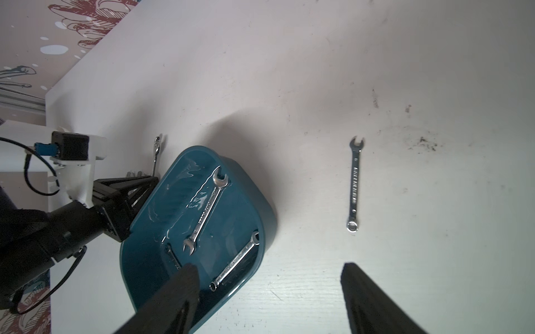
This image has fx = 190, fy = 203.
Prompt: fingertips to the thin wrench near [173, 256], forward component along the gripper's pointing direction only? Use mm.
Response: 159 millimeters along the approach axis.

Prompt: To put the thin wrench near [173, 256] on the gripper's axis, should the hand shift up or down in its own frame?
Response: Move down.

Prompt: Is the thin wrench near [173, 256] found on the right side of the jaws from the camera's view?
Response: nope

